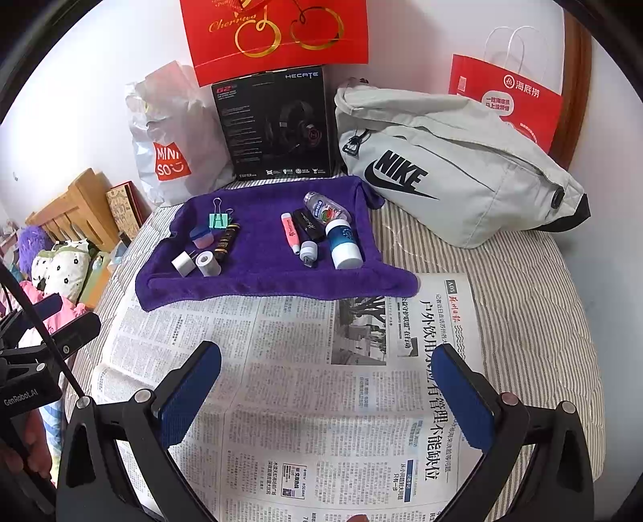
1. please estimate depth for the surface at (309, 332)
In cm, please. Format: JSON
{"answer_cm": 28.2}
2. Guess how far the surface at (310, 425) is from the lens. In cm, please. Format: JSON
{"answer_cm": 20.5}
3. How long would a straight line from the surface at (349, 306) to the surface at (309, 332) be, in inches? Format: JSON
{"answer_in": 2.3}
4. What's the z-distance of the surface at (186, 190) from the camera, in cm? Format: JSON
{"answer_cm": 44.5}
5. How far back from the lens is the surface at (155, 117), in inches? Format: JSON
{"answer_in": 11.0}
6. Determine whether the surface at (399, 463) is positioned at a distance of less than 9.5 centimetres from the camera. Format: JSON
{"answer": false}
